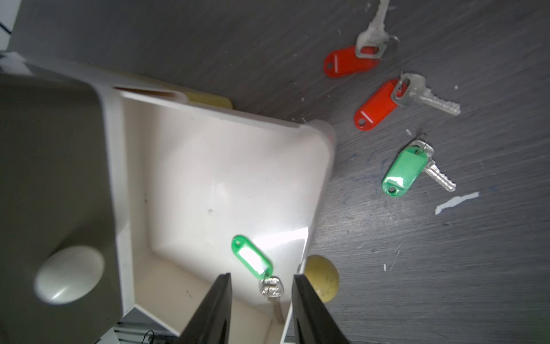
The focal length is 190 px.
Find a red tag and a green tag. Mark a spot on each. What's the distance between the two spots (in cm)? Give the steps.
Red tag: at (342, 63), depth ~ 17.5 cm
Green tag: at (247, 252), depth ~ 18.4 cm
Difference in the image plane ~ 18.6 cm
Depth difference = 18.4 - 17.5 = 0.9 cm
Straight-line distance = sqrt(difference in the image plane**2 + depth difference**2) = sqrt(18.6**2 + 0.9**2) = 18.6 cm
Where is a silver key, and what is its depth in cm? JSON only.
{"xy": [417, 93], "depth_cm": 16.0}
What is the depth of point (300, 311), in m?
0.080
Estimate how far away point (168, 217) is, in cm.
21.1
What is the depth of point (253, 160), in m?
0.159
